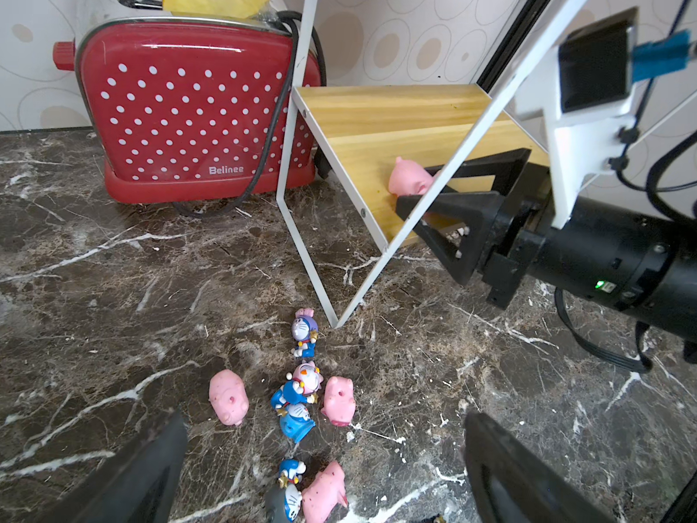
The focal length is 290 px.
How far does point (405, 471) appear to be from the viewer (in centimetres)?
30.4

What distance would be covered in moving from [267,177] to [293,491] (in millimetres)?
341

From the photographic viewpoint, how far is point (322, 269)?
1.299 ft

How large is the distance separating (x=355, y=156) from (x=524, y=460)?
0.807ft

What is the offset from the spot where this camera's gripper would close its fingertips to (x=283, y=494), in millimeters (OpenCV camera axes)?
(-46, 130, 143)

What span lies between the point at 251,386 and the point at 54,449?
0.537ft

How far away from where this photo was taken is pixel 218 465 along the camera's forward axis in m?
0.255

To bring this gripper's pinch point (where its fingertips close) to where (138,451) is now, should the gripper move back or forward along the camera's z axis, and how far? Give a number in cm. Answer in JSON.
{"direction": "back", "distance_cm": 2.5}

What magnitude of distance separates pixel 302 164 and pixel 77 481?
39.4 centimetres

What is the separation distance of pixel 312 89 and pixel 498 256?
0.814ft

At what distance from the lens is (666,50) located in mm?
135

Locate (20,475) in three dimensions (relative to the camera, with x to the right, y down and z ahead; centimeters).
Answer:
(-26.1, 15.9, 20.9)

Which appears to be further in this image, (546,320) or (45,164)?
(546,320)

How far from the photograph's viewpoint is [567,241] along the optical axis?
0.189 meters

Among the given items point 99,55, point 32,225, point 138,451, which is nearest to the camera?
point 138,451

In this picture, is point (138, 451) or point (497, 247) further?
point (497, 247)

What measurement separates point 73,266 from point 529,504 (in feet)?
1.362

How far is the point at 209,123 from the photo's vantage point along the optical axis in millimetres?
307

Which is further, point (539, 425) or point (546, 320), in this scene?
point (546, 320)

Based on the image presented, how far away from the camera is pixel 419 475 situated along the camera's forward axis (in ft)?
1.007

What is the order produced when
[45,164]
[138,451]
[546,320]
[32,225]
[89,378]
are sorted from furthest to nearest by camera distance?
[546,320], [45,164], [32,225], [89,378], [138,451]

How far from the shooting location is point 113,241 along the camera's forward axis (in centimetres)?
32.4

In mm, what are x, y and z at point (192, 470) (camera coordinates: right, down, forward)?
(-139, 173, 247)

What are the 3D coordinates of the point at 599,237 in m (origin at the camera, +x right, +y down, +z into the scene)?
(0.144, -0.013, 0.183)

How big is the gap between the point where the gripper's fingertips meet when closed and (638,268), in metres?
0.192

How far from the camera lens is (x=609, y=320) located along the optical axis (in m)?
0.519

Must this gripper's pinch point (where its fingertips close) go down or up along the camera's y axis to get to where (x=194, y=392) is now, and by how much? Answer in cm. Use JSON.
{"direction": "down", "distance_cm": 7.1}
